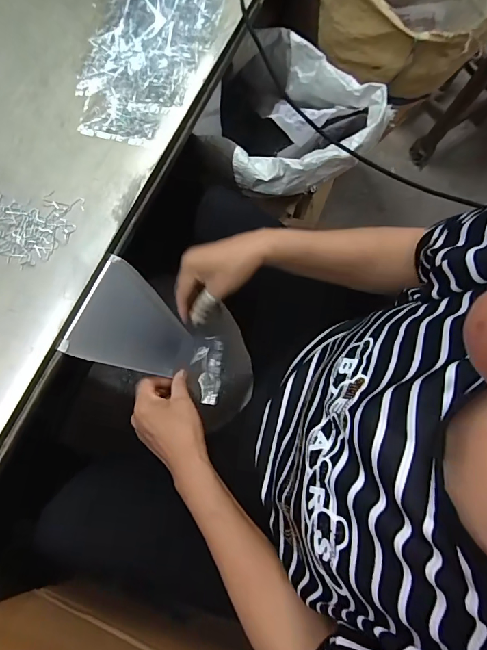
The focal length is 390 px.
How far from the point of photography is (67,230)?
1.316 feet

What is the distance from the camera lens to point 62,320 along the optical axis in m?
0.387

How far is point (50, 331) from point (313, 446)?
0.900 ft

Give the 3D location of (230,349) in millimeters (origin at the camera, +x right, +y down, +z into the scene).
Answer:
(-55, 64, 1161)

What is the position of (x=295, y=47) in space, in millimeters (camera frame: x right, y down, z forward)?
(81, -478, 648)

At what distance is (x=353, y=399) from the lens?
32.2cm

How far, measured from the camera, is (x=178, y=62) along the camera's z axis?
45.9 cm

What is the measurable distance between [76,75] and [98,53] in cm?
4.0

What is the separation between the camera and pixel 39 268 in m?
0.390

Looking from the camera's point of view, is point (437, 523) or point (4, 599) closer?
point (437, 523)

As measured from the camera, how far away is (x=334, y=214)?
1.508 meters

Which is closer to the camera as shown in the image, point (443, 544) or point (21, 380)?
point (443, 544)

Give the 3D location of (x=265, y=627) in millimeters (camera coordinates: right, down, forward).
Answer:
(12, 253, 361)

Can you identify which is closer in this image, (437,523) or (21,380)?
(437,523)

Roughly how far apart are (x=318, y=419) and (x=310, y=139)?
494mm

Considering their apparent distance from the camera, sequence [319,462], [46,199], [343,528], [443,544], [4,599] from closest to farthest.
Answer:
[443,544], [343,528], [319,462], [46,199], [4,599]

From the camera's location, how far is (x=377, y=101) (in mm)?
616

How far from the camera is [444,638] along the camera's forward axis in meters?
0.222

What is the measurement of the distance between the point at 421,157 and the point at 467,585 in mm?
1569

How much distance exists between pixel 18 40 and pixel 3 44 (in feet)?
0.064

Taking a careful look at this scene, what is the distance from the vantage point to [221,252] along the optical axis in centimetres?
43.6

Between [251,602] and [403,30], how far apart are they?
860 mm

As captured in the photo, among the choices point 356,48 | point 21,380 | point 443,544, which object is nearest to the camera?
point 443,544
